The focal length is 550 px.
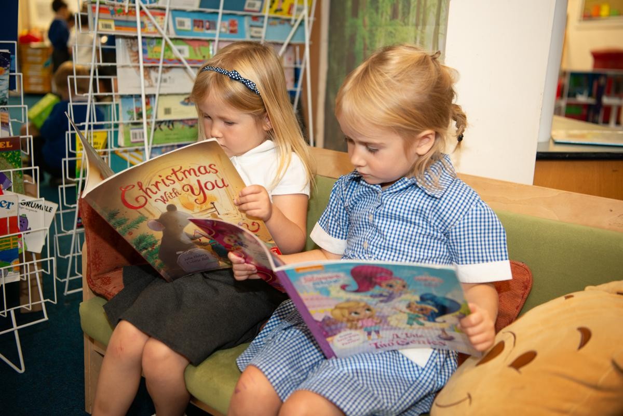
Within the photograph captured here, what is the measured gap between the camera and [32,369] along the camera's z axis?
1.76m

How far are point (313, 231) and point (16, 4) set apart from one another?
1258mm

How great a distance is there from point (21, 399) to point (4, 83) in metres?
0.95

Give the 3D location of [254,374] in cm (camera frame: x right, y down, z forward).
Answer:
(-11, 31, 103)

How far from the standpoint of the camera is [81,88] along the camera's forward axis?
12.5ft

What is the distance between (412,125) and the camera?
3.45ft

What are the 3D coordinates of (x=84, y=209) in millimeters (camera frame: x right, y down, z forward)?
(-570, 4, 1376)

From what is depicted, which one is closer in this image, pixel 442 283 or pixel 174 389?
pixel 442 283

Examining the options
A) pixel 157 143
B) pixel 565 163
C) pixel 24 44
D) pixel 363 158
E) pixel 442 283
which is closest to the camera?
pixel 442 283

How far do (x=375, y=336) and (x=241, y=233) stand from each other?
300 mm

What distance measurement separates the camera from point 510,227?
3.89ft

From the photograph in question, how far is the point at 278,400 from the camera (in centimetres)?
102

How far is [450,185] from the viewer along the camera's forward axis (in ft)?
3.58

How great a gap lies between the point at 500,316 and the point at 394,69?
55 cm

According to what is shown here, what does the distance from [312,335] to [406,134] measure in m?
0.45

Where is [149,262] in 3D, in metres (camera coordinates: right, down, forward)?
(-0.37, 0.13, 1.26)

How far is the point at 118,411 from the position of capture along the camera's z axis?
4.00 feet

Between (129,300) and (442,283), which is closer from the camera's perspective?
(442,283)

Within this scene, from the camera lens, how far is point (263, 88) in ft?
4.49

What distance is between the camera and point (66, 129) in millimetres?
3443

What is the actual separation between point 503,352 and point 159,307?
732 mm

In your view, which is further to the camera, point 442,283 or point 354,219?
point 354,219

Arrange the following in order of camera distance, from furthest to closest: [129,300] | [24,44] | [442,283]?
[24,44], [129,300], [442,283]
